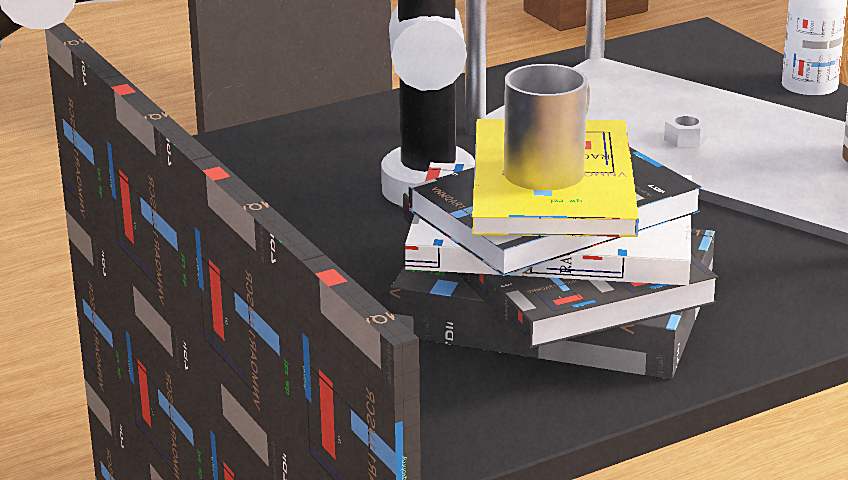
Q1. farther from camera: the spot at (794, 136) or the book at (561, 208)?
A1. The spot at (794, 136) is further.

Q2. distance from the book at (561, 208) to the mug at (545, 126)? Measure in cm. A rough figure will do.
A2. It comes to 7 cm.

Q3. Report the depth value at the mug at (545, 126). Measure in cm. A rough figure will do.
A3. Somewhere near 145 cm.

